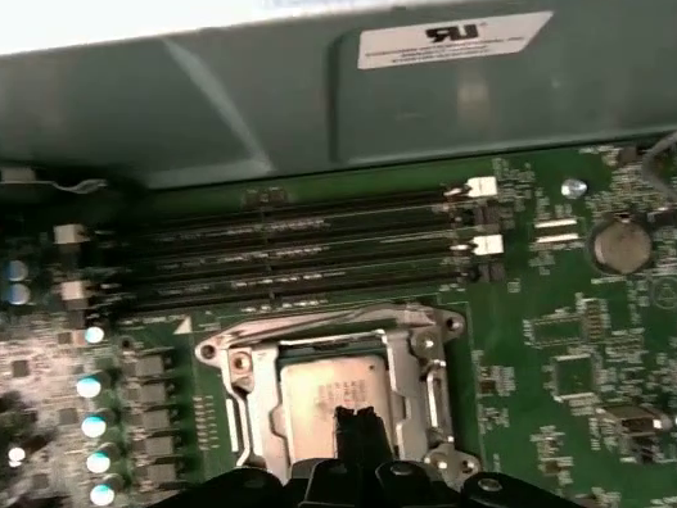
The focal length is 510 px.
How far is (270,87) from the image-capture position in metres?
0.101

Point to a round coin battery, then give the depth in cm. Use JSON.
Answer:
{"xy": [619, 244], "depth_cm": 19.4}

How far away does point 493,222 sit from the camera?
18.5 cm

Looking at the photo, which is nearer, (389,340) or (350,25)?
(350,25)

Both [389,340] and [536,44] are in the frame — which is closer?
[536,44]

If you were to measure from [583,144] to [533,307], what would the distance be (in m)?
0.066

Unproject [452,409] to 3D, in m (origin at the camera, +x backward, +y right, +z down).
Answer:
(-0.200, 0.045, 0.061)

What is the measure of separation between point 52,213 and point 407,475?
0.168m

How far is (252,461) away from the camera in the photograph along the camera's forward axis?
19.4 centimetres

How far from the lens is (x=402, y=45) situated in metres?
0.086

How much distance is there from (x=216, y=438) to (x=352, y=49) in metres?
0.164

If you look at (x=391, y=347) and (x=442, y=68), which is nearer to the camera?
(x=442, y=68)

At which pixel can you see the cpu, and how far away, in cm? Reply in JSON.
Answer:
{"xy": [334, 388], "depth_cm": 19.1}

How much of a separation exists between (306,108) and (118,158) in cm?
7.5

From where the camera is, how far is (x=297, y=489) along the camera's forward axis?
0.351ft

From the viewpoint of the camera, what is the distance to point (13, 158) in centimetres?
14.6

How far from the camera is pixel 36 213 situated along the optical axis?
199mm

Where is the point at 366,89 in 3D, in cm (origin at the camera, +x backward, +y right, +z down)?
(-10.8, 0.6, -3.5)

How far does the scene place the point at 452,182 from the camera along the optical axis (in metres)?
0.197
